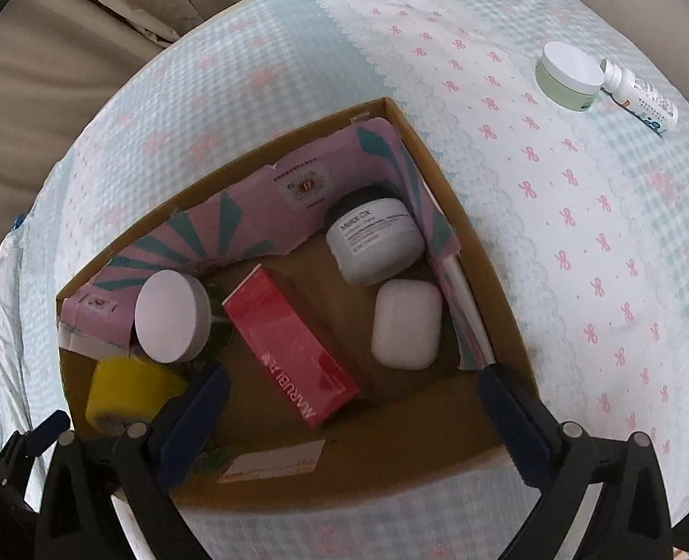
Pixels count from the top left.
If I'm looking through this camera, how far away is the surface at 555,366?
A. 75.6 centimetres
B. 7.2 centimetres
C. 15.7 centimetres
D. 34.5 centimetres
C.
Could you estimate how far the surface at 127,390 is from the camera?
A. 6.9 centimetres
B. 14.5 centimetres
B.
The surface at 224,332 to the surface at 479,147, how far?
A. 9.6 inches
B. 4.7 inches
A.
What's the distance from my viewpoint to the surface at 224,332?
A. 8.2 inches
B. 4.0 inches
A.
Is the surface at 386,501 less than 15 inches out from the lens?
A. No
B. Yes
B.
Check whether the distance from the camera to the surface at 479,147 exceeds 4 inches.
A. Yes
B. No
A.
